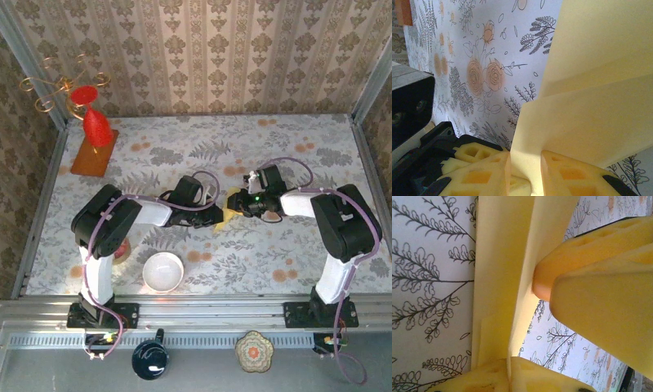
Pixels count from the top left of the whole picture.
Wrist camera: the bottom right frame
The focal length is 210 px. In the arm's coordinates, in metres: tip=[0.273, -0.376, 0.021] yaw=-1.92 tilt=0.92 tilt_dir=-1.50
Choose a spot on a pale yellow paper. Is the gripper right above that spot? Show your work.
Pale yellow paper: at (503, 245)
Going straight down, the gripper lands at: (499, 363)
Error right in the image ~ -0.002 m
Error up in the image ~ 0.055 m
Image right, in the arm's axes = (cos(yaw), sin(yaw)) = (cos(-1.92), sin(-1.92)) = (-0.342, -0.940)
Image up, in the arm's axes = (-sin(yaw), cos(yaw)) = (0.940, -0.342)
Move = error right * image right + error up * image up = -0.002 * (-0.342, -0.940) + 0.055 * (0.940, -0.342) = (0.052, -0.017) m
Goal = tip + move = (0.273, -0.376) + (0.052, -0.017) = (0.325, -0.393) m
Length of the move = sqrt(0.052**2 + (-0.017)**2) = 0.055 m
Lined up (within 0.02 m)? 0.055 >= 0.02, so no
